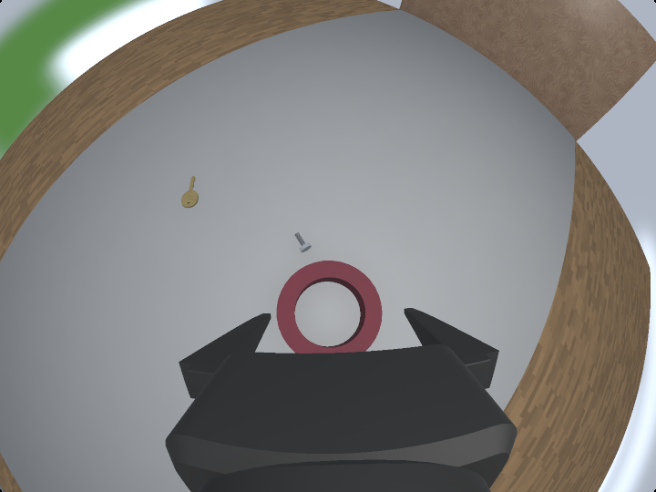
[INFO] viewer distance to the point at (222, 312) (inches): 10.6
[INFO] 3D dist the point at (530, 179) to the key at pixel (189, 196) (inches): 25.4
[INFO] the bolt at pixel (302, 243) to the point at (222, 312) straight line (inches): 4.9
